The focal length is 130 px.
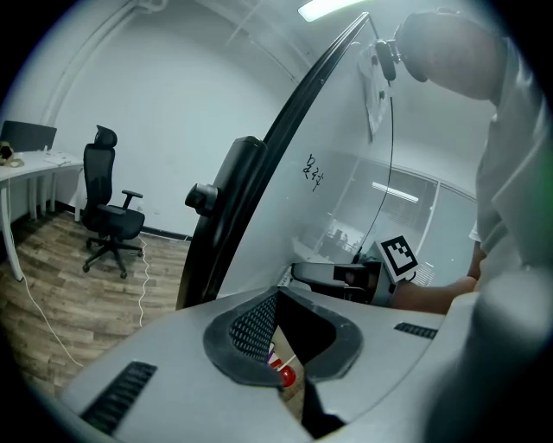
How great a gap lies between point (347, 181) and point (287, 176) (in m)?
0.178

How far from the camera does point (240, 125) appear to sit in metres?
1.621

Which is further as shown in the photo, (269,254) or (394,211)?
(394,211)

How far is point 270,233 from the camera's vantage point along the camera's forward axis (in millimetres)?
153

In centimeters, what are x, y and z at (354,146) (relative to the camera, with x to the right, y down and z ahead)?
(15.0, -14.6, 20.8)

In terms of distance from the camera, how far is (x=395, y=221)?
132.7cm

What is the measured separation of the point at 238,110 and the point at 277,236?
86.22 inches

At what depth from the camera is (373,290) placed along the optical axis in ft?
0.452

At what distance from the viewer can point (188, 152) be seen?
1.392m

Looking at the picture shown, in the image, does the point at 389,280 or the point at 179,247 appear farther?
the point at 179,247

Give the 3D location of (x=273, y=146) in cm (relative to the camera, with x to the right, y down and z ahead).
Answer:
(-0.2, -6.7, 10.5)

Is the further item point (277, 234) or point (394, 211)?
point (394, 211)

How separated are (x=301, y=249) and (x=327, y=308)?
0.161 meters

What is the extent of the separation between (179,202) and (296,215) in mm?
1996

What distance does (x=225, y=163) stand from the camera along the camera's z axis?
0.307 feet

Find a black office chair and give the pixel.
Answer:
[108, 217]

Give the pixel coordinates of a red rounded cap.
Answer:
(285, 376)

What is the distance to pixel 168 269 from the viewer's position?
1.219 m

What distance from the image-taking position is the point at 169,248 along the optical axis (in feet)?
4.997
